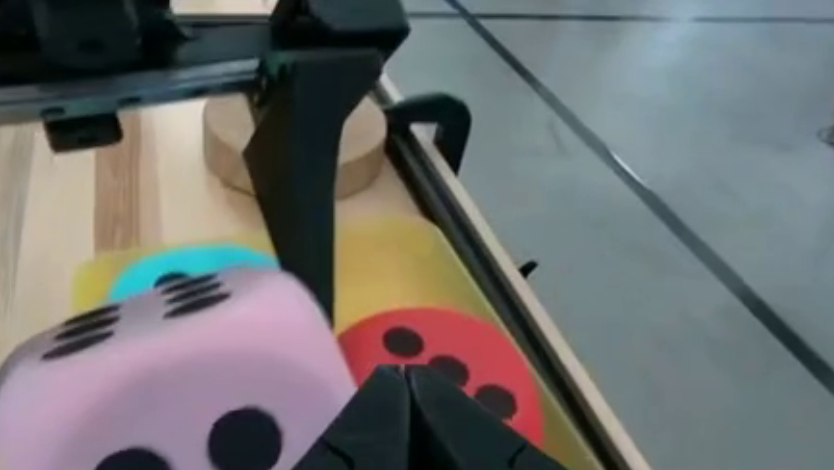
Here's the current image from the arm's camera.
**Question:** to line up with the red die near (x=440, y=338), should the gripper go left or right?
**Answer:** right

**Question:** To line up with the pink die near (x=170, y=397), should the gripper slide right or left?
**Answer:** left

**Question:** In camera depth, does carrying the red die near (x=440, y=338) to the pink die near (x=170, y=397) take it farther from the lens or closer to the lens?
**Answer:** closer

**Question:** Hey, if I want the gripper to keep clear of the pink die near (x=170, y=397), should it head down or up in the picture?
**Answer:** up

